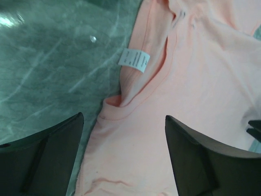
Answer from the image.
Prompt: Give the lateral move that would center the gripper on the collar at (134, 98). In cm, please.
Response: Roughly 1.2 cm to the right.

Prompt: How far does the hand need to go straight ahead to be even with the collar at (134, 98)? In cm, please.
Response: I'd say 6.3 cm.

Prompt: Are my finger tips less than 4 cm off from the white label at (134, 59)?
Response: no

